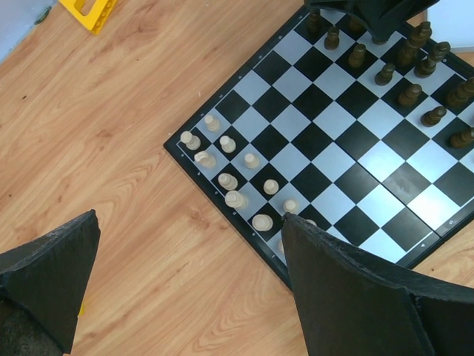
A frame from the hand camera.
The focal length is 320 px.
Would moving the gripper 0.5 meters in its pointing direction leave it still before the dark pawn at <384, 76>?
Nope.
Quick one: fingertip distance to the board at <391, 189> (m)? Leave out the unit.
0.266
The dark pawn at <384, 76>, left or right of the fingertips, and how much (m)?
right by 0.195
